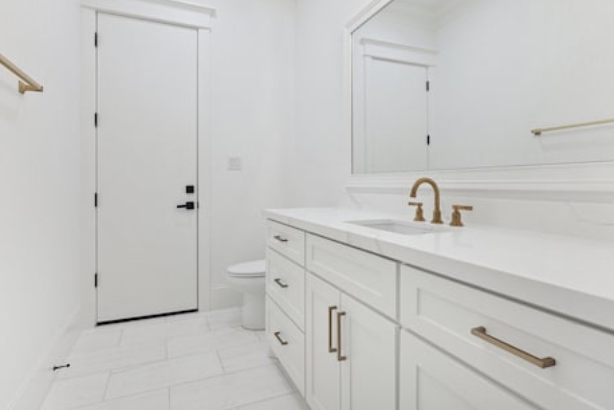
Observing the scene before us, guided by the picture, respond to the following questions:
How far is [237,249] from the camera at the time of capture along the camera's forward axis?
2793 mm

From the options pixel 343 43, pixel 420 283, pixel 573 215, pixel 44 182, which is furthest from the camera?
pixel 343 43

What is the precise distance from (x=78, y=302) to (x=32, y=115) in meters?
1.37

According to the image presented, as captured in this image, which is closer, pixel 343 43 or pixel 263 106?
pixel 343 43

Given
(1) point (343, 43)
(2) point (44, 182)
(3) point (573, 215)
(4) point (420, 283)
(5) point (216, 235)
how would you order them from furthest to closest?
1. (5) point (216, 235)
2. (1) point (343, 43)
3. (2) point (44, 182)
4. (3) point (573, 215)
5. (4) point (420, 283)

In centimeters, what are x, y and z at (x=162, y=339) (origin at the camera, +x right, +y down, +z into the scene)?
(-94, 86, 223)

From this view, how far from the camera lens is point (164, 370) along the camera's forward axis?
1.87 m

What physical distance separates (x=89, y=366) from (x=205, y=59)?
2.19m

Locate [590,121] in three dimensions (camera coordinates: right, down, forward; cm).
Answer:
(83, -25, 101)

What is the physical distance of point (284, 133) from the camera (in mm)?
2895

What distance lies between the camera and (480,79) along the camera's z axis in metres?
1.36

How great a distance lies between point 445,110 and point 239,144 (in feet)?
5.60

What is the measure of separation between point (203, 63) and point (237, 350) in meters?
2.09

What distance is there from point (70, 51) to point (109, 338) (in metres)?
1.86

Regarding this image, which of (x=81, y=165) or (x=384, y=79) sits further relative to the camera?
(x=81, y=165)

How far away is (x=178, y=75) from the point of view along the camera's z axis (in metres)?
2.51

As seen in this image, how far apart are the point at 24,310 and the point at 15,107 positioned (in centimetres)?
82

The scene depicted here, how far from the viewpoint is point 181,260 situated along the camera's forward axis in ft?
8.58

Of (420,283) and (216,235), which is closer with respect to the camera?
(420,283)

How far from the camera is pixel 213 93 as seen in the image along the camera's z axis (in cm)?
262

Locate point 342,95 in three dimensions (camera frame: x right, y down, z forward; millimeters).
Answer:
(229, -728, 2189)

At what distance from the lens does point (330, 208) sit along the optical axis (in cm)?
224

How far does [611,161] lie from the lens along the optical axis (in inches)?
37.5
